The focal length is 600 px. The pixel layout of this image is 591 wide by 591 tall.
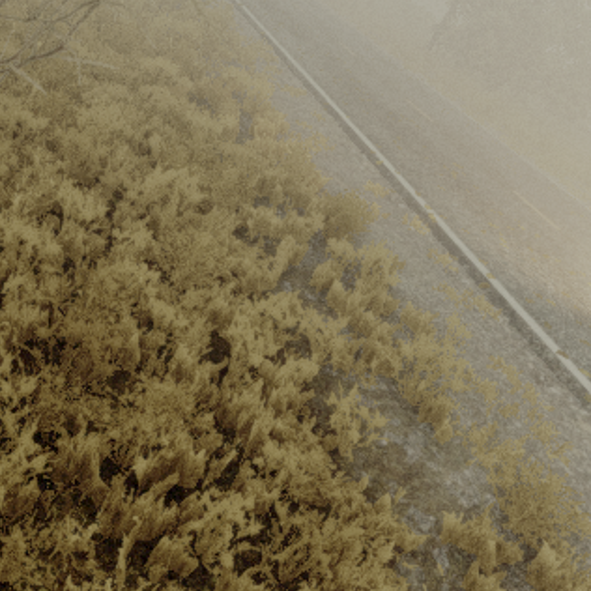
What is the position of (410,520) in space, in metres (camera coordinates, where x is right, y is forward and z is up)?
(0.87, 5.00, -1.66)

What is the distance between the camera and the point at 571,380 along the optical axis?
766 cm

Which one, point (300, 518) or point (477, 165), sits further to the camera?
point (477, 165)

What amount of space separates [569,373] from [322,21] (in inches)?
750

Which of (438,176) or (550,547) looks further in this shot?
(438,176)

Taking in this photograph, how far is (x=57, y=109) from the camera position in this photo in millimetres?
6784

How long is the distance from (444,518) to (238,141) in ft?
21.5

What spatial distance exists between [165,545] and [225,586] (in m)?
0.44

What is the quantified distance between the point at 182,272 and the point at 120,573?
276 centimetres

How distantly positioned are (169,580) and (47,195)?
3755mm

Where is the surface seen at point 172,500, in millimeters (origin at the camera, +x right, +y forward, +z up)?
(-797, 4137, -1265)

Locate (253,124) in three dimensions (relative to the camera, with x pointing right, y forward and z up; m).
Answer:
(-0.72, 9.80, 2.95)

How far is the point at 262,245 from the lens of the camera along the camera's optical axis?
23.7ft

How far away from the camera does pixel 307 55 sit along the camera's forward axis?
16.2m

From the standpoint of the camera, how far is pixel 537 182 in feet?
50.0

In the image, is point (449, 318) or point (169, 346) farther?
point (449, 318)

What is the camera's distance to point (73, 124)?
275 inches

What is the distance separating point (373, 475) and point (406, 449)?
1.59ft

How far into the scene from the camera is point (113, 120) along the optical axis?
7.18 m

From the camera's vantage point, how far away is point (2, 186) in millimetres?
5640

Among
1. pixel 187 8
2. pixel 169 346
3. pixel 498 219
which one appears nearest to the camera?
pixel 169 346

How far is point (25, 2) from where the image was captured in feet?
32.7

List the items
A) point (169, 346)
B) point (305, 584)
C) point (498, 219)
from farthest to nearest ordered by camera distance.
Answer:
point (498, 219) → point (169, 346) → point (305, 584)
